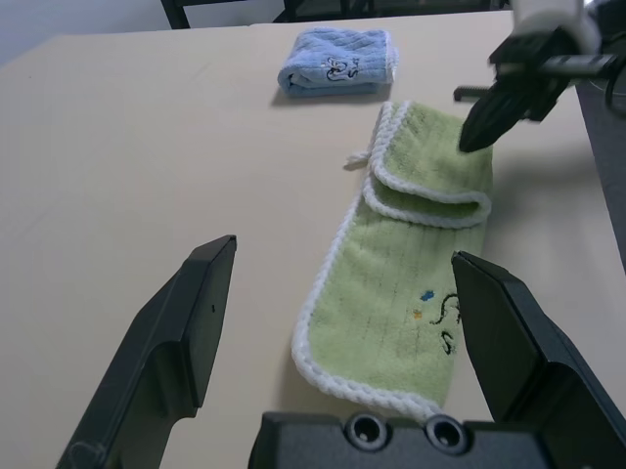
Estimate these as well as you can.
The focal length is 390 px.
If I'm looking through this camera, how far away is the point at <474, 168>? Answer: 0.361 m
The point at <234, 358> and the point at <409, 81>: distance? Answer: 0.404 m
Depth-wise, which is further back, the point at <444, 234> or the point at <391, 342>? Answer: the point at <444, 234>
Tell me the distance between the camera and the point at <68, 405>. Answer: 0.263 m
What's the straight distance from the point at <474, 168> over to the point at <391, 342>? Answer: 0.196 m
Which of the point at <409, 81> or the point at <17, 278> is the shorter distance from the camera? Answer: the point at <17, 278>
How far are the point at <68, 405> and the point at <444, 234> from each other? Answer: 0.307 m
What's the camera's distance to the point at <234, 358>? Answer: 0.275 m
